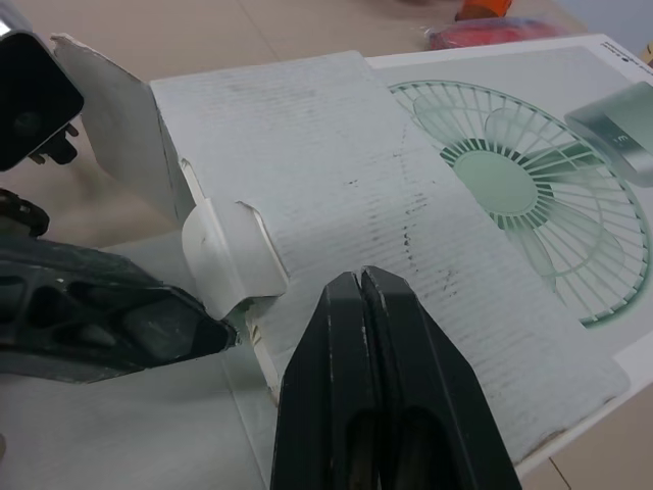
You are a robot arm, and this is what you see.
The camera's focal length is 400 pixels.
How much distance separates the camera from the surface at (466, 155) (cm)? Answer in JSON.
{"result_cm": 13.6}
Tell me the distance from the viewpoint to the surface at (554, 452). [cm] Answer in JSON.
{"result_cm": 8.5}
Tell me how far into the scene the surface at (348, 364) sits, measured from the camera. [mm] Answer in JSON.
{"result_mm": 65}
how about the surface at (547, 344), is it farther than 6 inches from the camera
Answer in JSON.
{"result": false}
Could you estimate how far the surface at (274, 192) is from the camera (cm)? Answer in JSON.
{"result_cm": 11.1}
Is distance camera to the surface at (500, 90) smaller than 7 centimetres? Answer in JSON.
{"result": false}
